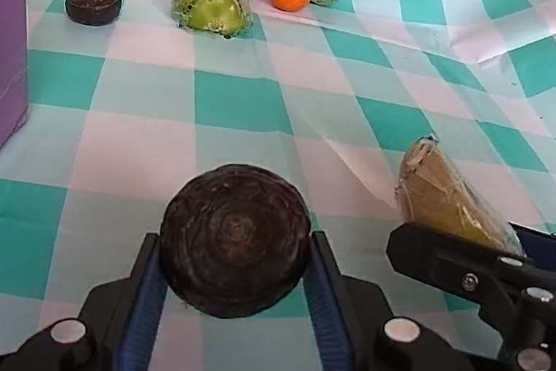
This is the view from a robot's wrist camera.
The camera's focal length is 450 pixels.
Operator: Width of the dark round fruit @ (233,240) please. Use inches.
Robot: 1.5
